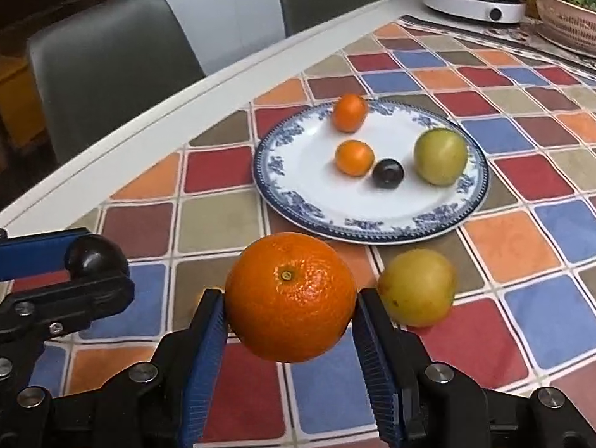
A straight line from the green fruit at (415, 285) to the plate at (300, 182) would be 0.162 m long.
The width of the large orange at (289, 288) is 0.038 m.
